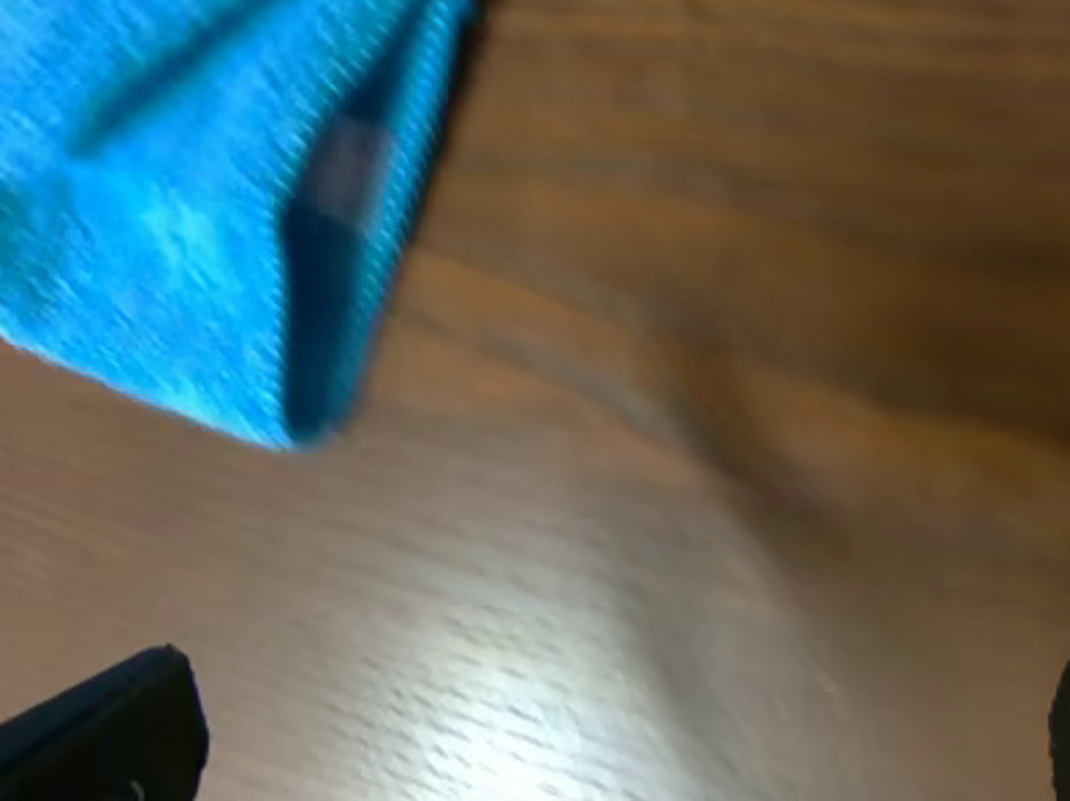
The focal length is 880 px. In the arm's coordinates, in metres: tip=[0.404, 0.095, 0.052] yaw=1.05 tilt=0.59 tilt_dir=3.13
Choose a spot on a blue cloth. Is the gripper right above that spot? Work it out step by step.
Blue cloth: pixel (58, 82)
Going straight down, the gripper lands at: (726, 620)
Offset right in the image ≈ -0.130 m
Offset up in the image ≈ 0.103 m
Image right, in the arm's axes = (cos(yaw), sin(yaw)) = (cos(1.05), sin(1.05)) = (0.498, 0.867)
Image up, in the arm's axes = (-sin(yaw), cos(yaw)) = (-0.867, 0.498)
Move = offset right × image right + offset up × image up = -0.130 × (0.498, 0.867) + 0.103 × (-0.867, 0.498) = (-0.154, -0.061) m
Goal = tip + move = (0.404, 0.095) + (-0.154, -0.061) = (0.250, 0.034) m
Length of the move = √((-0.154)² + (-0.061)²) = 0.166 m
Lined up (within 0.02 m)? 0.166 ≥ 0.02, so no
